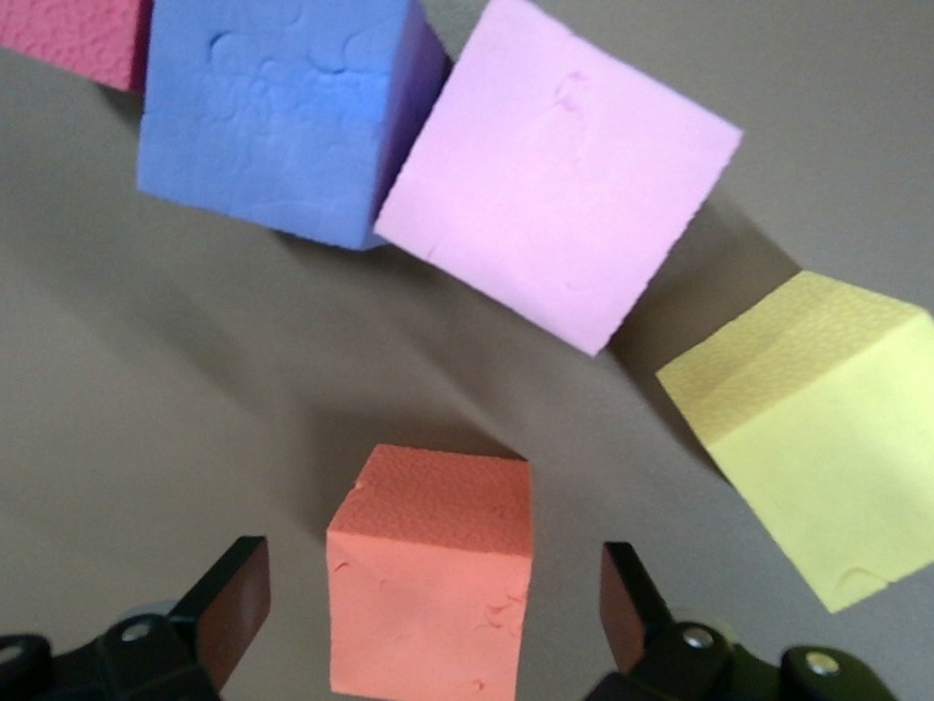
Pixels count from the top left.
> In a y-up frame laid over the photo, is the y component of the offset vector from the yellow block at pixel x=806, y=397 toward the pink block at pixel x=429, y=536 positive or negative?
Negative
> A bar sliding in from the left side of the image would reach which one last, the yellow block at pixel x=806, y=397 or the pink block at pixel x=429, y=536?
The yellow block
> Turning the picture a quarter turn counterclockwise, is the yellow block at pixel x=806, y=397 then below or above the pink block at pixel x=429, y=536?
Above
